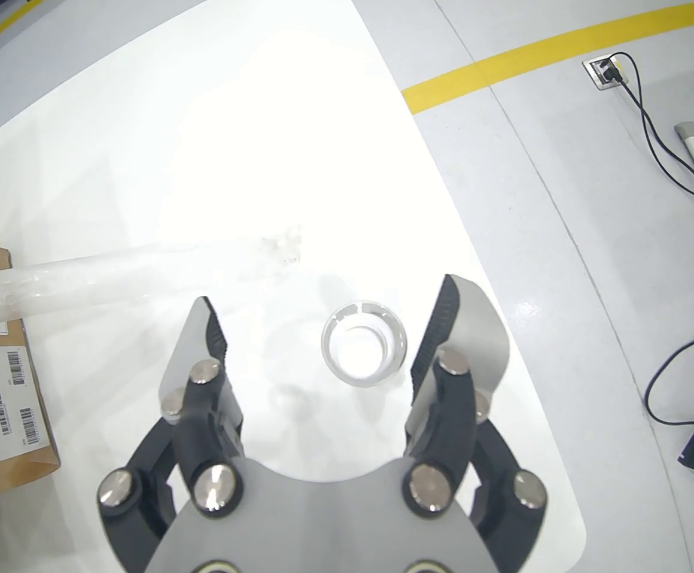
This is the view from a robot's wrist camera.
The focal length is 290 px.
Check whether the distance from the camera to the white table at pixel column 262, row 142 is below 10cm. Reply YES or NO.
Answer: NO.
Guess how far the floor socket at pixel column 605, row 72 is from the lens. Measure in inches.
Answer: Somewhere near 33.8in.
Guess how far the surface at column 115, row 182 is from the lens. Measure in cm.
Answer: Around 26.4cm.
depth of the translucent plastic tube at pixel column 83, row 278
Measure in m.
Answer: It's about 0.259m away.
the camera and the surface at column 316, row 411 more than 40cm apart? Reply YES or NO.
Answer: NO.
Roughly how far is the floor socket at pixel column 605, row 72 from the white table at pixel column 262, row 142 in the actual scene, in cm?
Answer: The distance is about 123.2cm.
